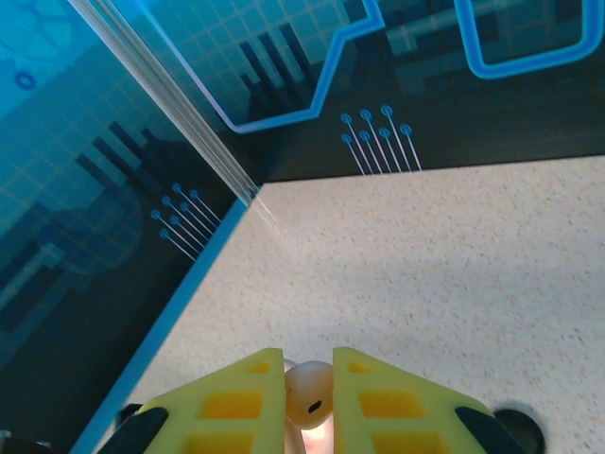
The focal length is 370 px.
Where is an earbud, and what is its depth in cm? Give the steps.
Pixel: (309, 380)
Endpoints: (308, 361), (308, 429)
Apparent span = 429 − 361 = 68 px
True span ≈ 1.6 cm
Distance from the camera = focal length × true span / apparent span = 370 × 1.6 / 68 = 8.7 cm
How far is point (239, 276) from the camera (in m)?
0.689
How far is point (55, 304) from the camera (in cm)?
60.6
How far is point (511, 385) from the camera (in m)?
0.364
